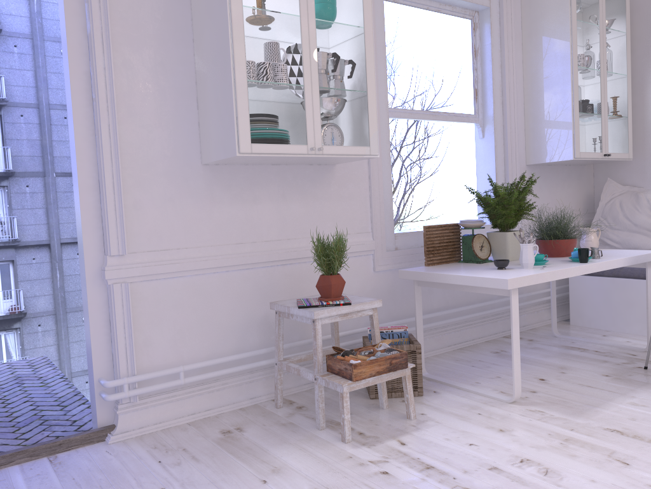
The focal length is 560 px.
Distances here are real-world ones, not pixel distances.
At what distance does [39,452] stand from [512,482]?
1907mm

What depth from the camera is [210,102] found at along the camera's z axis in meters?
2.65

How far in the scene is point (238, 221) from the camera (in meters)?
2.91

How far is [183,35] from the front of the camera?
8.93 ft

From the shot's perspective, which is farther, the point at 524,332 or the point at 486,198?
the point at 524,332

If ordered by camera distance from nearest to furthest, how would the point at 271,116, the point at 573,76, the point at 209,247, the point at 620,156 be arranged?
1. the point at 271,116
2. the point at 209,247
3. the point at 573,76
4. the point at 620,156

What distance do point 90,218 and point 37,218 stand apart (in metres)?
3.30

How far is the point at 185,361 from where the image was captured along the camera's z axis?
2.76 metres

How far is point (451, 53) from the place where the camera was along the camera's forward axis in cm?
401

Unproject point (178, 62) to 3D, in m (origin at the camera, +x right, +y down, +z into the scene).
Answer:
(-0.71, -0.88, 2.71)

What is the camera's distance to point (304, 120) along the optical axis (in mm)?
2660

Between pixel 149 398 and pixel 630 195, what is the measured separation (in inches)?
154

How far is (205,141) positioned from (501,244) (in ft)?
5.84

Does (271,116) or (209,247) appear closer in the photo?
(271,116)

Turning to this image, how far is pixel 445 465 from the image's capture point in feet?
6.93

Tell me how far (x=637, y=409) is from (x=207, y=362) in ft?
6.60

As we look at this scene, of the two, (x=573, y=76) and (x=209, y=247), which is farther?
(x=573, y=76)

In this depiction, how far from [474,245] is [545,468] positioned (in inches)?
58.2

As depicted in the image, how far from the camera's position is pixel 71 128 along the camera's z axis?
8.29ft

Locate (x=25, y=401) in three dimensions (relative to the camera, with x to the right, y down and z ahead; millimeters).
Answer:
(-1678, 877, 3156)

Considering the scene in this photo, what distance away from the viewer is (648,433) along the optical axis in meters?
2.30

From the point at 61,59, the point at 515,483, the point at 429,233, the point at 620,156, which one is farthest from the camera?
the point at 61,59

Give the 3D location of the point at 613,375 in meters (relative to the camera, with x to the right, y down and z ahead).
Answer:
(1.56, 0.71, 3.05)
